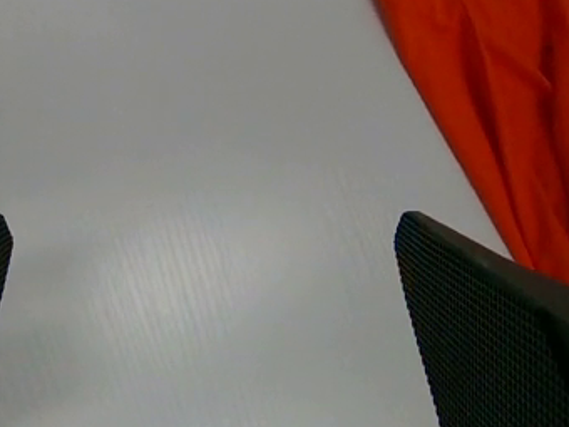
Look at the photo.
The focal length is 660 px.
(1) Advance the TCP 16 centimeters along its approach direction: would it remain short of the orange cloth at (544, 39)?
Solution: yes
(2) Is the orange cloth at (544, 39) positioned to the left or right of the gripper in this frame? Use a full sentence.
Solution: To grasp the orange cloth at (544, 39), the jaws have to slide right.
